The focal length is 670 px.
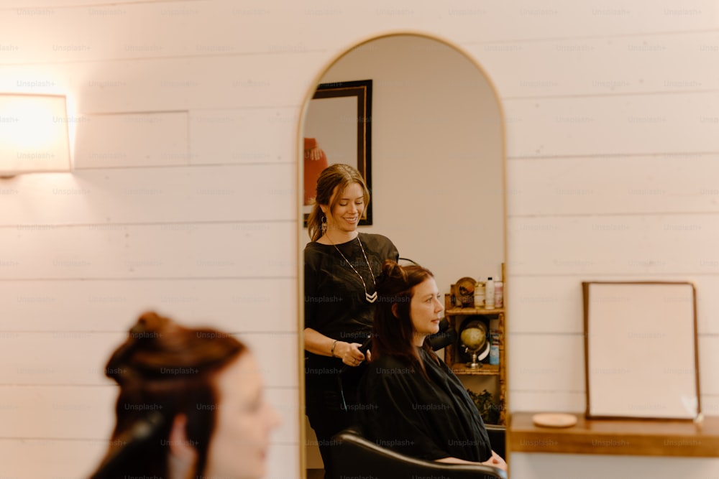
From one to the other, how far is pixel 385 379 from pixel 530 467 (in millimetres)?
432

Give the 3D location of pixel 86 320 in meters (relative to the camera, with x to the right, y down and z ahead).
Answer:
(-0.77, 0.23, 1.89)

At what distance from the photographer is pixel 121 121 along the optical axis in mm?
1885

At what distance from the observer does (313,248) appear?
1.77 m

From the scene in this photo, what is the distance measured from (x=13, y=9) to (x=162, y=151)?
2.06 ft

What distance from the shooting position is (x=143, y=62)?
1.88 metres

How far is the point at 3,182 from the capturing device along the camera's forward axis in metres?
1.93

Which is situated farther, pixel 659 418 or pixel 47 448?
pixel 47 448

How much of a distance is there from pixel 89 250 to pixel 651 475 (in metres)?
1.60

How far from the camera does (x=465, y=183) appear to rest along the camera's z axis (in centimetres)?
171

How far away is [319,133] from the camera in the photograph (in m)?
1.78

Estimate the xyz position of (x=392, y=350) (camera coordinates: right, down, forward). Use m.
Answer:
(0.08, 0.28, 1.70)

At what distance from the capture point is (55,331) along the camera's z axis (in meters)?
1.90

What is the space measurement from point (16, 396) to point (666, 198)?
1844 millimetres

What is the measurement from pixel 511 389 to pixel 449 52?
89cm

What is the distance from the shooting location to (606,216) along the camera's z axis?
5.57 feet

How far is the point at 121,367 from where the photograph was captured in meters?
1.86

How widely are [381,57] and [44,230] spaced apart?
107 centimetres

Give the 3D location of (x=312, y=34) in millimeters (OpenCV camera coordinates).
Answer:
(-128, -558, 1821)
